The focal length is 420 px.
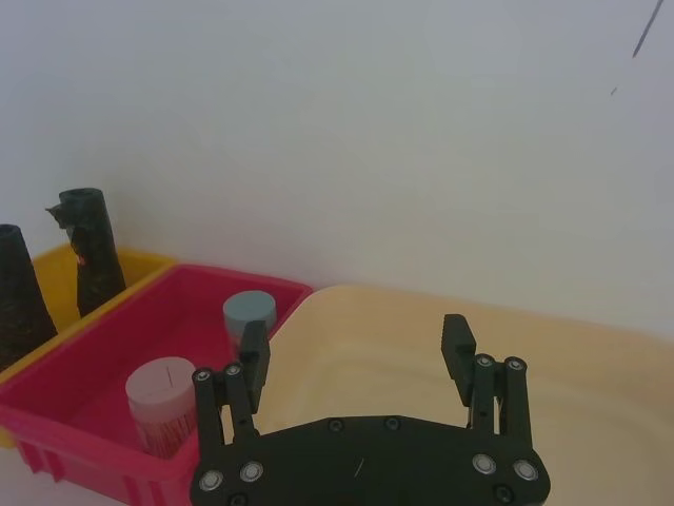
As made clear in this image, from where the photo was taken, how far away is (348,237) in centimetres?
43.0

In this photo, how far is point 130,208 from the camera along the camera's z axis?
512mm

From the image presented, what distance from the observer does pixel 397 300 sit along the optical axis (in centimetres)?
42.5

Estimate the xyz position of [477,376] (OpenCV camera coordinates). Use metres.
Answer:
(0.049, 0.044, 0.145)

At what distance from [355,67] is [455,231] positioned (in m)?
0.169

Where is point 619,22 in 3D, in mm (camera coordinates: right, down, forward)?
(185, -152, 270)

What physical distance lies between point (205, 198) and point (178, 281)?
104 millimetres

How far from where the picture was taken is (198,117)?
16.85 inches

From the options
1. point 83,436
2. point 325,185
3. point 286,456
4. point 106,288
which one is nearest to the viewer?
point 286,456

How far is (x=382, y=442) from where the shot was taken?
0.361ft

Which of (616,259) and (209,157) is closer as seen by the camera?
(616,259)

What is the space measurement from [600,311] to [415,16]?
11.64 inches

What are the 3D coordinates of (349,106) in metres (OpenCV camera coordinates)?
(0.009, -0.130, 0.369)

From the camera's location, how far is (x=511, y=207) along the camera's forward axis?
350mm

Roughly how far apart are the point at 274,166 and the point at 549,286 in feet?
0.941

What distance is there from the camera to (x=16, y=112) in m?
0.497

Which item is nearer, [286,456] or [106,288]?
[286,456]

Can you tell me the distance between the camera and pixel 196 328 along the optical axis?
48.5cm

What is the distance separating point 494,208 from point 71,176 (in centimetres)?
50.2

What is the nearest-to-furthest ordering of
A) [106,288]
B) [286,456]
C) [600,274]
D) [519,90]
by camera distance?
[286,456] → [519,90] → [600,274] → [106,288]

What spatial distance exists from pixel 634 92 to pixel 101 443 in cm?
43.0

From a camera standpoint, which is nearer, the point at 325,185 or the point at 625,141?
the point at 625,141

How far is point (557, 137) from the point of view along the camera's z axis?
1.026 feet
